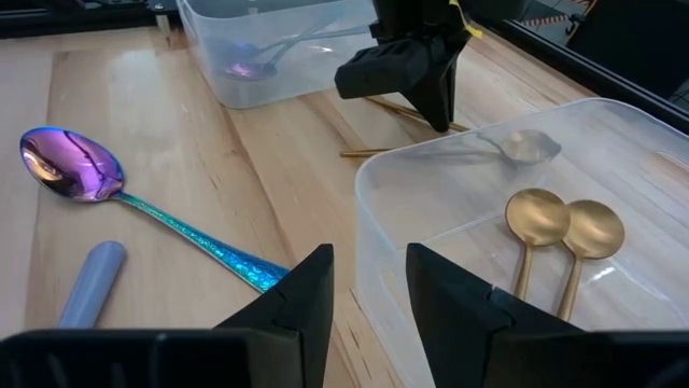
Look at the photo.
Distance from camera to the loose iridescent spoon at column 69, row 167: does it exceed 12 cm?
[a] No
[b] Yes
[b] Yes
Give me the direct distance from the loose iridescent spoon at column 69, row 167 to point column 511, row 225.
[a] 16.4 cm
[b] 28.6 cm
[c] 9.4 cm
[b] 28.6 cm
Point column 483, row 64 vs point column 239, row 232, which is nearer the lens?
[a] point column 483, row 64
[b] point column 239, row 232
[b] point column 239, row 232
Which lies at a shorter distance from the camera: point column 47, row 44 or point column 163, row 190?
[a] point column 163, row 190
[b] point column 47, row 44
[a] point column 163, row 190
